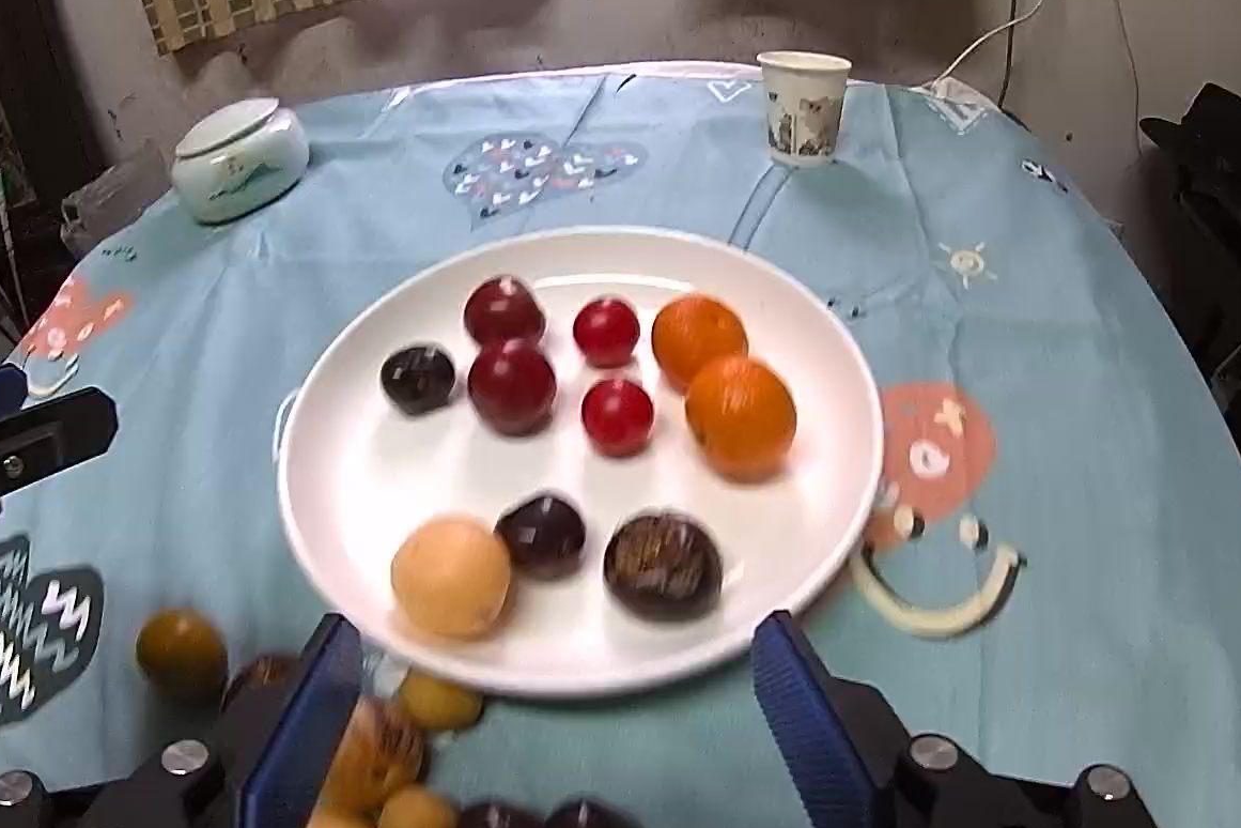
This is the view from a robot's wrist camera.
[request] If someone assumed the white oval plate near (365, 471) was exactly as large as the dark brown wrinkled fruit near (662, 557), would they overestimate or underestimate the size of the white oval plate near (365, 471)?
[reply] Underestimate
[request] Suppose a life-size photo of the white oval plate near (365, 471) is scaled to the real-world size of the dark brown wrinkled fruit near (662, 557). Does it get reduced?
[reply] Yes
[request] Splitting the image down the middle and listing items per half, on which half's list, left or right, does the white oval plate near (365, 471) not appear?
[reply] Right
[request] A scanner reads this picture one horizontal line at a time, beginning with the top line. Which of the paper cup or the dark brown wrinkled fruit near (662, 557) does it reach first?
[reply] The paper cup
